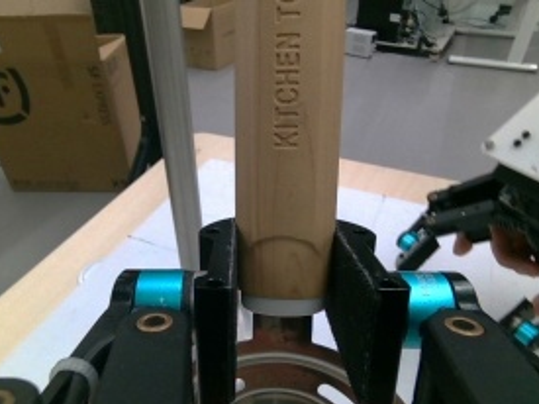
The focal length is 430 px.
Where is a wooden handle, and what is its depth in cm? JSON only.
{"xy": [289, 30], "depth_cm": 8.6}
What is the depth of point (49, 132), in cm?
153.4
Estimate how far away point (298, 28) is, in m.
0.085
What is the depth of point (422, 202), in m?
0.556
